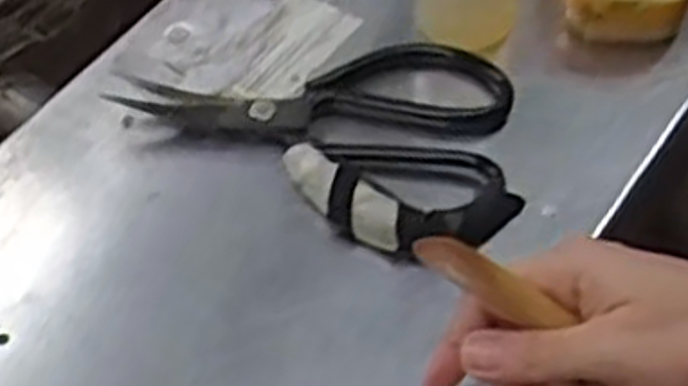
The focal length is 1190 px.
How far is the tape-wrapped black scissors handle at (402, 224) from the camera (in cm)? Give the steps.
Edges: (300, 194), (525, 202)
Actual span ≈ 10.0 cm
Apparent span = √((525 − 300)² + (202 − 194)²) = 225 px
Distance = focal length × actual span ÷ apparent span = 1190 × 10.0 ÷ 225 = 52.9 cm
